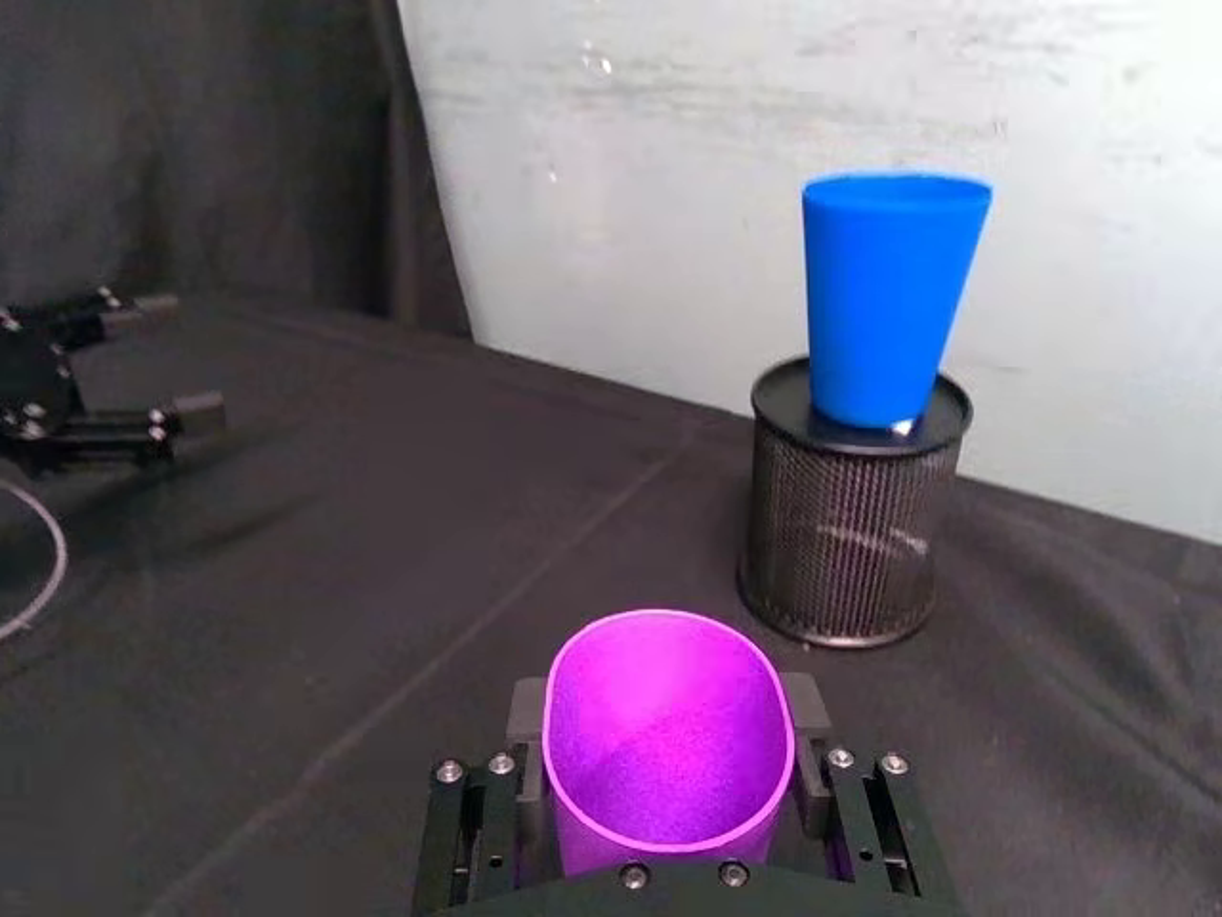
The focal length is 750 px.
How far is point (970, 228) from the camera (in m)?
0.238
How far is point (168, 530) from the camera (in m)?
0.410
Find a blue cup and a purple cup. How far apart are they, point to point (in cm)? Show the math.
Blue cup: pixel (888, 237), depth ≈ 23.7 cm
Purple cup: pixel (669, 730), depth ≈ 17.4 cm
Difference in the image plane ≈ 15.2 cm
Depth difference = 23.7 - 17.4 = 6.3 cm
Total distance = √(difference in the image plane² + depth difference²) = √(15.2² + 6.3²) = 16.5 cm
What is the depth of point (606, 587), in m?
0.353
